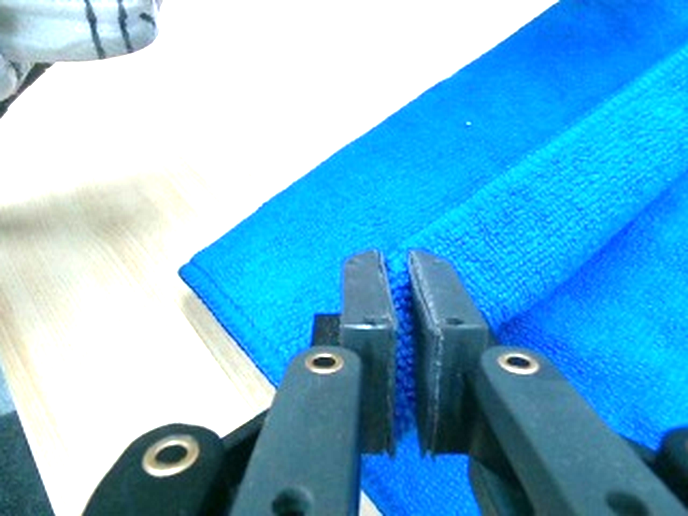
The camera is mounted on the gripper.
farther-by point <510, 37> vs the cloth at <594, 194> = 10 cm
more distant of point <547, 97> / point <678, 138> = point <547, 97>
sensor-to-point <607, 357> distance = 13 cm
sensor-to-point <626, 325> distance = 14 cm
